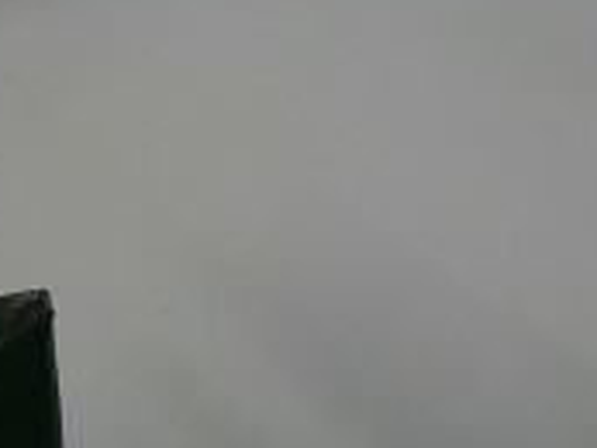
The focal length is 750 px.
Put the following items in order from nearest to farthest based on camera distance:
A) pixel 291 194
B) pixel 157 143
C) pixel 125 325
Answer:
pixel 125 325
pixel 291 194
pixel 157 143

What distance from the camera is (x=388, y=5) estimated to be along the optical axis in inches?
11.49

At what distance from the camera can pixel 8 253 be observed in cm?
20.9

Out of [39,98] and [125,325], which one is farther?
[39,98]

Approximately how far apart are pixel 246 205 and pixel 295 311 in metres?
0.042

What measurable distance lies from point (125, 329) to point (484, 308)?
3.51 inches

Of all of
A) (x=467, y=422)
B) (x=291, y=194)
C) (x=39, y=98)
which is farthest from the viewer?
(x=39, y=98)

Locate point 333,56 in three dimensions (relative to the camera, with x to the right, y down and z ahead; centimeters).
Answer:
(1.3, -5.9, 26.8)

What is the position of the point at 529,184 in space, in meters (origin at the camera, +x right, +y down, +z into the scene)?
(0.068, -0.011, 0.215)

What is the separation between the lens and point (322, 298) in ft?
0.624

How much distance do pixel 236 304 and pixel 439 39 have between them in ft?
0.450

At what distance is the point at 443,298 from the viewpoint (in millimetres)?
187

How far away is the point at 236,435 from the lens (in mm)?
164

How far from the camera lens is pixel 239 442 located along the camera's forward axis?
163 millimetres

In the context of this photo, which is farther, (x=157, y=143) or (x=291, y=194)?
(x=157, y=143)

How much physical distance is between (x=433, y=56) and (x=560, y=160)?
66 mm

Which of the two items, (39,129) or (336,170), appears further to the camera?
(39,129)

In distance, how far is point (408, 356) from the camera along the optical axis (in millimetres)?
176

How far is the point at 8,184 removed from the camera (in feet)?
0.754

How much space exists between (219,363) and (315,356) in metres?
0.023

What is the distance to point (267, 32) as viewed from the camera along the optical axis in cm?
28.1

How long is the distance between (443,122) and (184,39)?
104 millimetres

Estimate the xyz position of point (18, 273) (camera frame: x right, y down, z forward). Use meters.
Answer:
(-0.073, 0.013, 0.203)
